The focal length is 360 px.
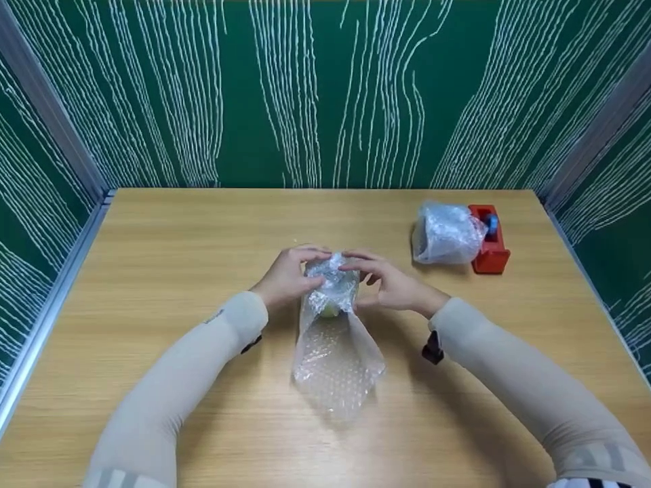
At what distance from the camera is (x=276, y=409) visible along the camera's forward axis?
594mm

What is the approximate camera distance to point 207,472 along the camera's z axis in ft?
1.734

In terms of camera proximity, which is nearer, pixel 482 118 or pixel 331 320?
pixel 331 320

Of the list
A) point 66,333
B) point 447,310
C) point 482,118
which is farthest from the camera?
point 482,118

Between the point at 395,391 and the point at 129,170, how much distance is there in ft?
2.675

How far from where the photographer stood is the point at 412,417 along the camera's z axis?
1.984 ft

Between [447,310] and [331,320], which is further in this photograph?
[331,320]

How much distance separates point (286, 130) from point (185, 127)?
23.0 centimetres

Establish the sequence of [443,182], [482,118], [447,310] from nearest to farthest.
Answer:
[447,310] < [482,118] < [443,182]

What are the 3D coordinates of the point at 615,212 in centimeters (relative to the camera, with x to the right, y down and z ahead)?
(63.3, -6.9, 81.7)

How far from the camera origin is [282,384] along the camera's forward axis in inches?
24.52

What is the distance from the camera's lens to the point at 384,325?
0.697 metres

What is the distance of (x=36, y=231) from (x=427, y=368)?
0.837m

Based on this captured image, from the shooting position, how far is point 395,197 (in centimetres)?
94.0

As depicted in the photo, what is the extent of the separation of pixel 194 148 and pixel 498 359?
2.499 ft

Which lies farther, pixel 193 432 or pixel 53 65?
pixel 53 65

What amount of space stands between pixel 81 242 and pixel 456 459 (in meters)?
0.916

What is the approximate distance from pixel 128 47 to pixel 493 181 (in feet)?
2.954

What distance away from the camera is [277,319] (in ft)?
2.323

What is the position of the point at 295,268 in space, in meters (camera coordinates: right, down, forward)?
(-0.051, 0.040, 0.592)

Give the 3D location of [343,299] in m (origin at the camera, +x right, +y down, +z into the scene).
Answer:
(0.030, 0.092, 0.593)

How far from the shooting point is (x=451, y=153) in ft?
2.924

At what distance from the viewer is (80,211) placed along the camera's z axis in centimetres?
89.3
